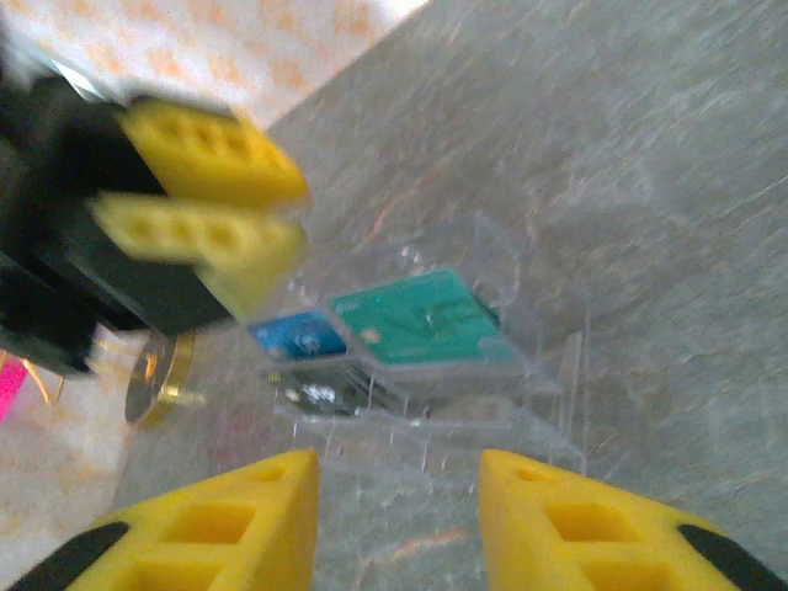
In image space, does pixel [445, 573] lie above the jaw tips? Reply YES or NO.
NO
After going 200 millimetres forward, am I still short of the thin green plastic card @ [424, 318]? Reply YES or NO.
NO
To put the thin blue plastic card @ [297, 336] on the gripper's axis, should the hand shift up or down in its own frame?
Down
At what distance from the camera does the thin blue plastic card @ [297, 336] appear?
292 millimetres
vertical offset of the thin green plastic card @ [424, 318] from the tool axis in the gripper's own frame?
Down by 36 millimetres
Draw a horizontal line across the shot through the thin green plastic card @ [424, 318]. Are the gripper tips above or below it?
Below
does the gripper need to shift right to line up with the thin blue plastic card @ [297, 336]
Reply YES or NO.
NO
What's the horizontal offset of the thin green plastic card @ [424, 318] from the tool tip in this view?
Right by 11 millimetres
